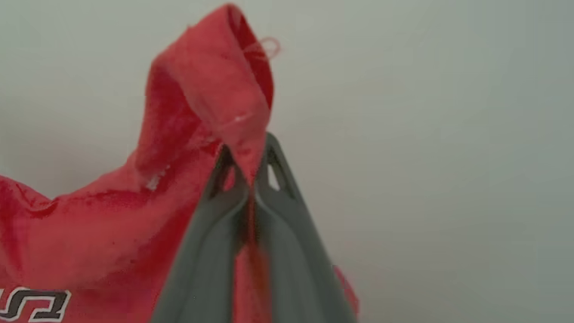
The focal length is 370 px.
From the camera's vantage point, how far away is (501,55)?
212 millimetres

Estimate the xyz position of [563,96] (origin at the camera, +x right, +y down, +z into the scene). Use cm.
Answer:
(15.4, -3.7, 21.6)

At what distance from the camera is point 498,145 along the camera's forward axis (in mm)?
238

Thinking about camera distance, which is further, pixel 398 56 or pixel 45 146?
pixel 45 146

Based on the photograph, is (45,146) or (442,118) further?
(45,146)

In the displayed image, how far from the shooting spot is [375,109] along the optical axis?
0.242 metres

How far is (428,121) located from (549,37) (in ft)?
0.248

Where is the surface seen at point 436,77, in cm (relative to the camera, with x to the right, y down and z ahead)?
(8.8, -5.0, 22.4)

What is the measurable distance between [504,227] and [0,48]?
1.355 ft

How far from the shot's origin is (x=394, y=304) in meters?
0.320

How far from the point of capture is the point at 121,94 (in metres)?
0.276

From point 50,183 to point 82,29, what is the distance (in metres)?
0.171

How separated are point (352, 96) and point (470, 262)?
0.494 ft

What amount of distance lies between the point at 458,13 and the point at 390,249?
0.172 meters

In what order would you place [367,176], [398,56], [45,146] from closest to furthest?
[398,56], [367,176], [45,146]

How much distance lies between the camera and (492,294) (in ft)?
0.967

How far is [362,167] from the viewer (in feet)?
0.867

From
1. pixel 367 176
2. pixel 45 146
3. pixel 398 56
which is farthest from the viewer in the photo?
pixel 45 146

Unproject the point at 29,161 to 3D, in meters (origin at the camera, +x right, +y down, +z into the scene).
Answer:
(-0.252, 0.001, 0.335)

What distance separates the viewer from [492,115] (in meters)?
0.230

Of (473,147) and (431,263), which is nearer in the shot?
(473,147)

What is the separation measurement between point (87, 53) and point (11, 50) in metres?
0.079

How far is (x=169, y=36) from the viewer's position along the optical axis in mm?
247
